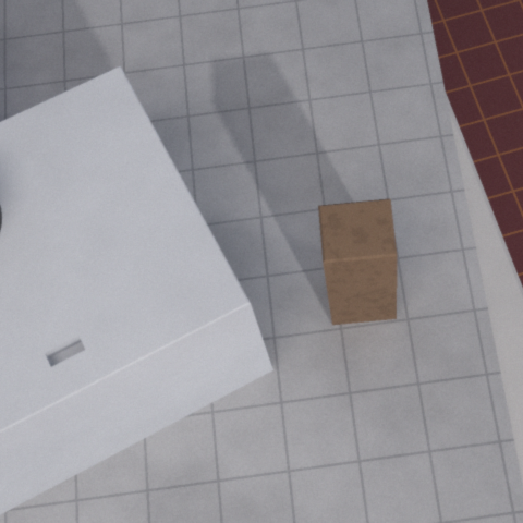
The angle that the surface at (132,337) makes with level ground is 0 degrees.
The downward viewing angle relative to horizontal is 66 degrees.
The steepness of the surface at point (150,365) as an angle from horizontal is 90 degrees.
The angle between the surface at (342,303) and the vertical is 0 degrees.
